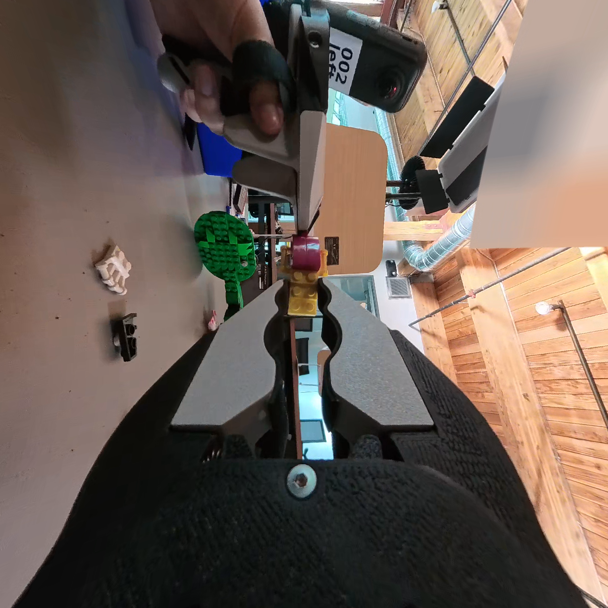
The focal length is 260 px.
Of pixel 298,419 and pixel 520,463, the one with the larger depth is pixel 520,463.
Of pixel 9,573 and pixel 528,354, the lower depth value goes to pixel 9,573.
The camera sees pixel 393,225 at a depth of 3.20 m.
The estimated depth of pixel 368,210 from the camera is 0.65 m.
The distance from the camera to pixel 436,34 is 4.03 m.
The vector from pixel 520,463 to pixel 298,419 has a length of 2.50 m.
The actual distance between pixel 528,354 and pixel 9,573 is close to 3.72 m.
